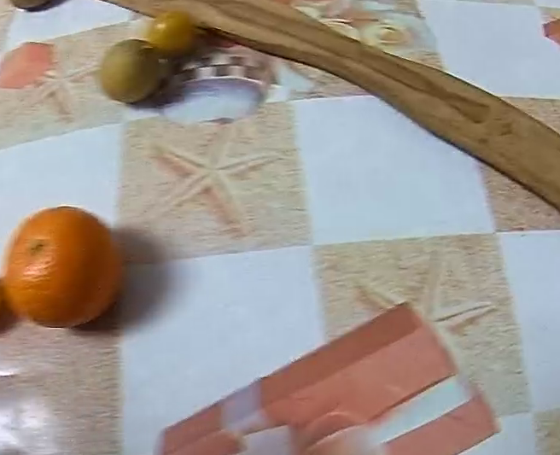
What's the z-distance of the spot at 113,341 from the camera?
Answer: ~0.163 meters
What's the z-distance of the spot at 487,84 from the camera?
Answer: ~0.209 meters
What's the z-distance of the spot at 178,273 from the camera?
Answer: ~0.173 meters
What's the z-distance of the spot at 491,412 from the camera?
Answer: ~0.150 meters
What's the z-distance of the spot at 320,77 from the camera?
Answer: ~0.210 meters
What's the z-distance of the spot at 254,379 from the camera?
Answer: ~0.157 meters
